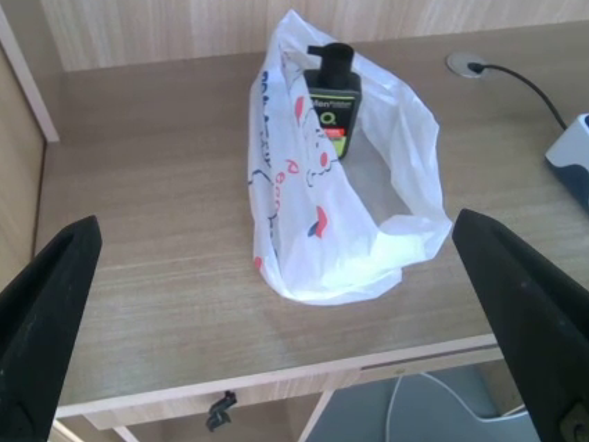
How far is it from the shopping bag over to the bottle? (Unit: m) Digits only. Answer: 0.167
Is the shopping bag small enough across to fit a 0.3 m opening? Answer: yes
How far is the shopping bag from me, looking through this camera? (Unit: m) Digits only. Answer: 0.332
